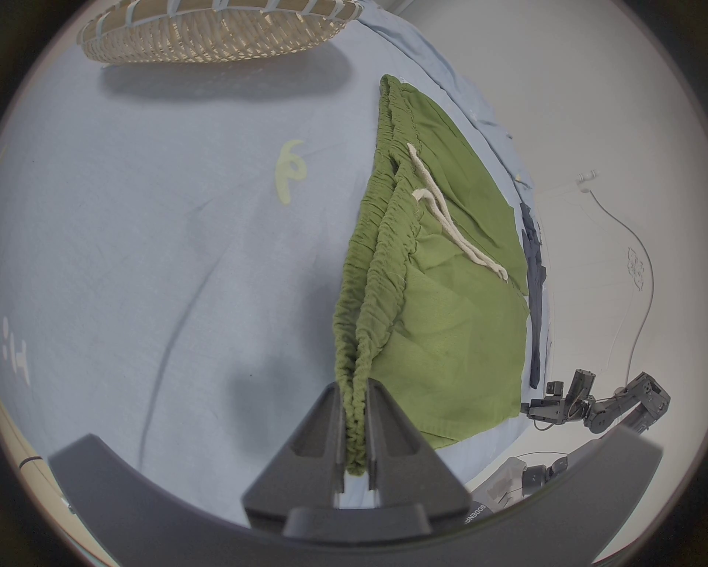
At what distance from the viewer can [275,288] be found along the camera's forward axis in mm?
94

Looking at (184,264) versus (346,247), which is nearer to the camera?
(184,264)

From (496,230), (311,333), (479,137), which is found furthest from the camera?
(479,137)

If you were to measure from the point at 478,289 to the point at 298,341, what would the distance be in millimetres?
186

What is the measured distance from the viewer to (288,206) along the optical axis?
0.341 ft

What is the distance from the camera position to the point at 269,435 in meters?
0.08

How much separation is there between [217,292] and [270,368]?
45 mm

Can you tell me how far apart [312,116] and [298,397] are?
19.6cm

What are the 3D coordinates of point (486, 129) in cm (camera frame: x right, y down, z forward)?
(44.8, -51.9, 45.0)

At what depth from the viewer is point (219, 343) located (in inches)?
2.97

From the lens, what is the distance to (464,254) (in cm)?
17.8

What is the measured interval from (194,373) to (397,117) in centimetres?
25.6

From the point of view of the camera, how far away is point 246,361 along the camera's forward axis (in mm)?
81

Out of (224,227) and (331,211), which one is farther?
(331,211)

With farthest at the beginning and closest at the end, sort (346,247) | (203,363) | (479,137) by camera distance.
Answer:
(479,137) → (346,247) → (203,363)

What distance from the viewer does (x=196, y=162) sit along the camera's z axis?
75 millimetres

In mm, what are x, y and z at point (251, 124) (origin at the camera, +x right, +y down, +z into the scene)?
(-67, -105, 94)

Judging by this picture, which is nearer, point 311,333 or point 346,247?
point 311,333

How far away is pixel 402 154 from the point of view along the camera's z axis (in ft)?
0.46

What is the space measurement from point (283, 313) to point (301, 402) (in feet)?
0.16

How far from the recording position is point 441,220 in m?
0.15

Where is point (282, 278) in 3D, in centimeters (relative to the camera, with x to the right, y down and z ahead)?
(-3.7, -0.3, 9.7)

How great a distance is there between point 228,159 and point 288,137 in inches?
1.79
